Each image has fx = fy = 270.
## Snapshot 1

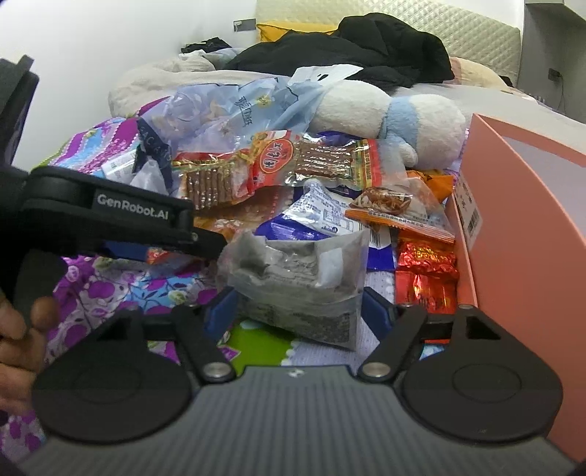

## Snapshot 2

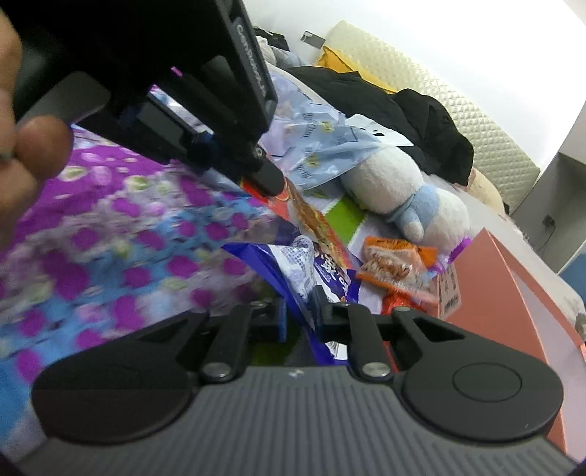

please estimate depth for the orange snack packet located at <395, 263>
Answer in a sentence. The z-distance from the camera to the orange snack packet located at <395, 263> is 265 millimetres.
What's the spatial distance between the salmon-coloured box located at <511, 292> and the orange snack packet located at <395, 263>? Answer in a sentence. The distance separating the salmon-coloured box located at <511, 292> and the orange snack packet located at <395, 263> is roughly 129 millimetres.
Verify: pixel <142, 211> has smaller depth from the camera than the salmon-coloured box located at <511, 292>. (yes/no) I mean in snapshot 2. No
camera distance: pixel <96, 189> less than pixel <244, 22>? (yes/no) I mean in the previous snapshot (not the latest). Yes
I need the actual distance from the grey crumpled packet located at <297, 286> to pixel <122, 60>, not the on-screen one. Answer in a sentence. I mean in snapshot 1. Going straight from the grey crumpled packet located at <297, 286> to pixel <122, 60> covers 1519 millimetres.
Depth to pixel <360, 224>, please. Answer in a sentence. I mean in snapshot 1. The range from the camera to pixel <360, 224> is 227 millimetres.
